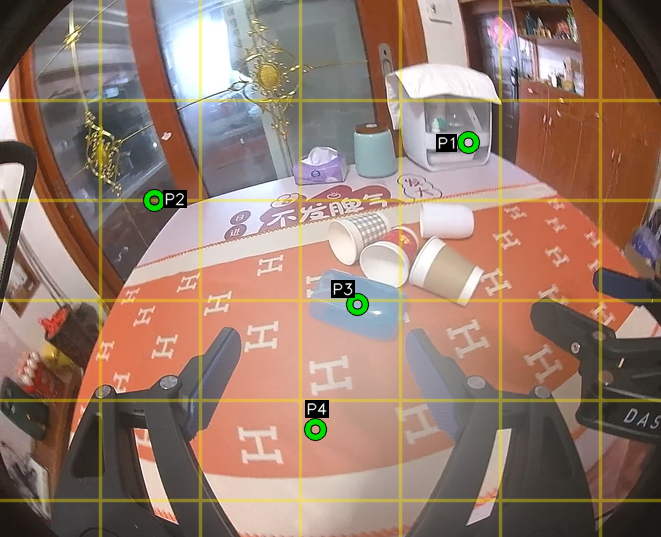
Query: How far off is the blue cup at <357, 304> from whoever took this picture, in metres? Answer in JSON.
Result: {"result_m": 0.290}
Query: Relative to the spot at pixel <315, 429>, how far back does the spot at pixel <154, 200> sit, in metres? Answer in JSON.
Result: {"result_m": 0.617}
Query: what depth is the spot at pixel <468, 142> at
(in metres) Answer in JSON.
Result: {"result_m": 0.576}
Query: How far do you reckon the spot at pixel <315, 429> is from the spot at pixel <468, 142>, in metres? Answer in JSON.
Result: {"result_m": 0.745}
